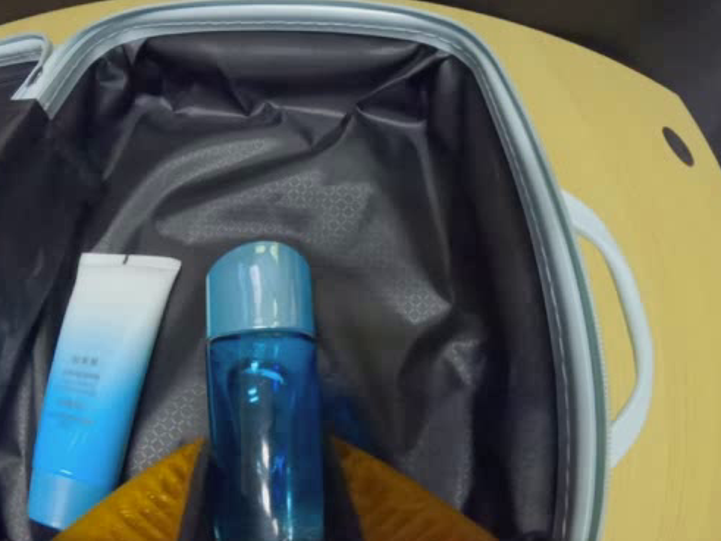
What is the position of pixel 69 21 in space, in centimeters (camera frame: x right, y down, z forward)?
(-32.1, -34.6, 42.5)

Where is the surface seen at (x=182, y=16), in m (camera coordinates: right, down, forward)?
(-0.099, -0.180, 0.247)

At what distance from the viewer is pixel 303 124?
297 millimetres

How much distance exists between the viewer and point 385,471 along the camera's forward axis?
0.397 ft

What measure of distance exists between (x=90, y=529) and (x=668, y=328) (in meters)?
0.313

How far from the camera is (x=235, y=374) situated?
0.426 ft

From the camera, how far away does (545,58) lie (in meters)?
0.400

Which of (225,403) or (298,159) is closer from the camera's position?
(225,403)

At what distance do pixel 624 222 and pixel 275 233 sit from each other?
234mm

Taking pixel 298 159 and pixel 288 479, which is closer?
pixel 288 479

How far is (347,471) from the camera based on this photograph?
0.391ft

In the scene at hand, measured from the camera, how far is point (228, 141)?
0.284 metres

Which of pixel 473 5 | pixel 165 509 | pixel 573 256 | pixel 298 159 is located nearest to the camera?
pixel 165 509

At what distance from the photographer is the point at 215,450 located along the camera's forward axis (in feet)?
0.403

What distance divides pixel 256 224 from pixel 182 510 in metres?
0.188

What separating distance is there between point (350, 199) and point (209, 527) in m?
0.209

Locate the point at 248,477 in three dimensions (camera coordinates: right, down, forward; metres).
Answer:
(-0.027, 0.062, 0.114)

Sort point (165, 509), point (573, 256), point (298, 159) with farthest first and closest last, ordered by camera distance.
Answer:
point (298, 159), point (573, 256), point (165, 509)

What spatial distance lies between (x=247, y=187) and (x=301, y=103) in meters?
0.081

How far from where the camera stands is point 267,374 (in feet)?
0.427

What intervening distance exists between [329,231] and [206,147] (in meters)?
0.102

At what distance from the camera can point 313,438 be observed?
0.127 m

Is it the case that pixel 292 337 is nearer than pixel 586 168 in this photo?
Yes
